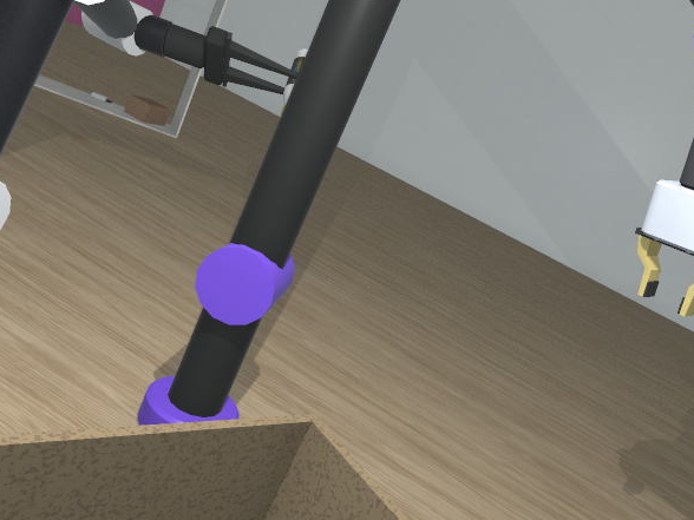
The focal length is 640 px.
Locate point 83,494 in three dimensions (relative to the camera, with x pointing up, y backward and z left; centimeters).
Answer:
(-13.3, -37.0, 14.9)

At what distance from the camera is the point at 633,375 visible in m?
1.768

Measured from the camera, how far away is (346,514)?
1.409 feet

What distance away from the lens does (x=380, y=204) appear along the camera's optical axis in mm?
2616

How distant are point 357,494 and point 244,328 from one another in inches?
9.89

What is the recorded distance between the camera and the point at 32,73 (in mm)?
556

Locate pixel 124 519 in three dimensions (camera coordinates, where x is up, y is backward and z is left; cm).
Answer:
(-16.0, -39.9, 13.6)

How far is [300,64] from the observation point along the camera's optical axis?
3.326ft

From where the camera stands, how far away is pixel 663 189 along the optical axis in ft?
1.823

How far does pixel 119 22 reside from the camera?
836 mm

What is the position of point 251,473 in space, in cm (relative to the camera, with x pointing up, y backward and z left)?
(-15.1, -45.2, 6.7)

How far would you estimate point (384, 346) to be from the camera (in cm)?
115.8

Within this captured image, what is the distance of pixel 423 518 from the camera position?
2.334ft
